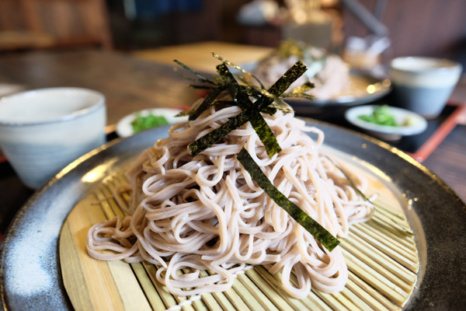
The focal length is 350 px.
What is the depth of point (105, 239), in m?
0.214
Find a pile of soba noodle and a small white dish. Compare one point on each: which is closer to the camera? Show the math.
Pile of soba noodle: at (233, 208), depth ~ 20.9 cm
Small white dish: at (387, 129), depth ~ 33.9 cm
Depths: 20.9 < 33.9
Closer: pile of soba noodle
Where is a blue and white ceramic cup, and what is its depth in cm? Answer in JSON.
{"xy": [423, 83], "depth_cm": 41.0}
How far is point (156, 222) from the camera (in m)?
0.217
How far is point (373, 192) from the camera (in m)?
0.252
